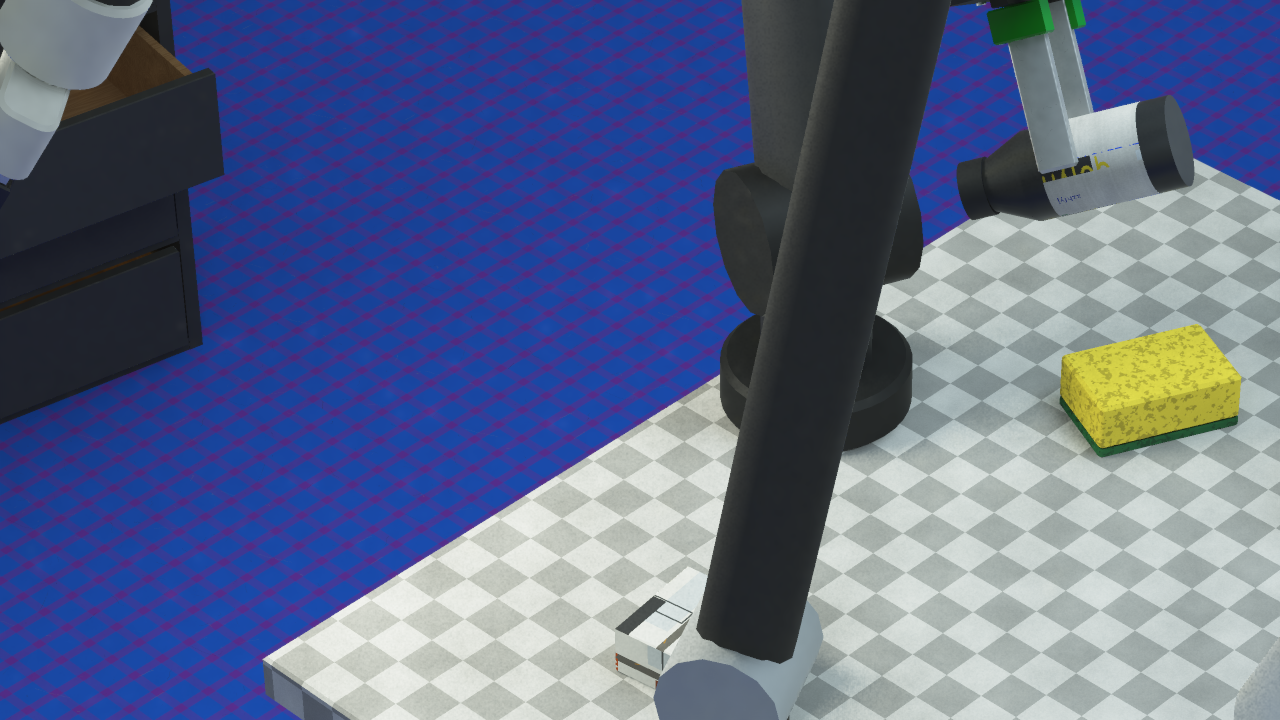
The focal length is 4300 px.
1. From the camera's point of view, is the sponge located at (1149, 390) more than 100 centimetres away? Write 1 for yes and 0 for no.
1
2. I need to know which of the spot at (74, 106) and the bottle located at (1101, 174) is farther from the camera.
the spot at (74, 106)
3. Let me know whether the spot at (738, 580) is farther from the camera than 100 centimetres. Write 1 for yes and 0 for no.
1
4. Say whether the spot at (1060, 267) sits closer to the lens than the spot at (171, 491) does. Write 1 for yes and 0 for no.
1
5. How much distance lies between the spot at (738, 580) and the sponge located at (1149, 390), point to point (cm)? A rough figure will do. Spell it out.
forty-five centimetres
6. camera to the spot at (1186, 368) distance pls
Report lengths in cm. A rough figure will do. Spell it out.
two hundred fifty-five centimetres
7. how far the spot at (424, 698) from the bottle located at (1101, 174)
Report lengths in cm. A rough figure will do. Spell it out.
fifty-one centimetres
